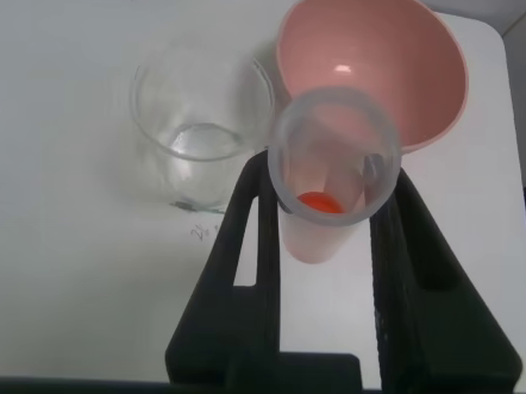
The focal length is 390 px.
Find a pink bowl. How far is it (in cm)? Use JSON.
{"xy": [365, 41], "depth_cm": 34.7}
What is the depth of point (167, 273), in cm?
28.3
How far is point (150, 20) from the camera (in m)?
0.35
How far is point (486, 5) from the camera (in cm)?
39.9
